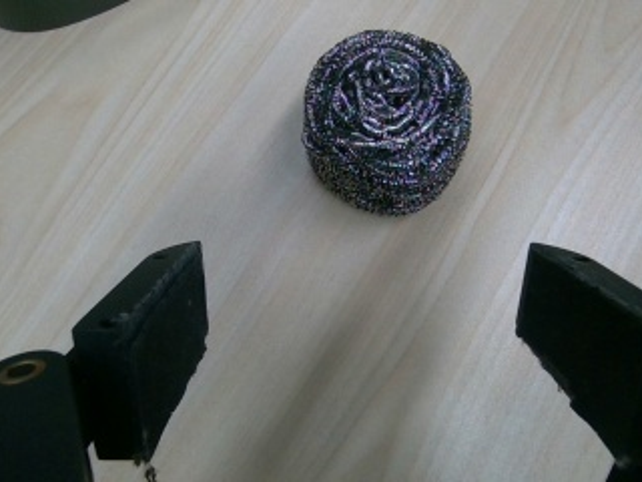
Operator: In this image, is the steel scourer seen at 386,119 narrower than 12 cm? Return a boolean.
Robot: True
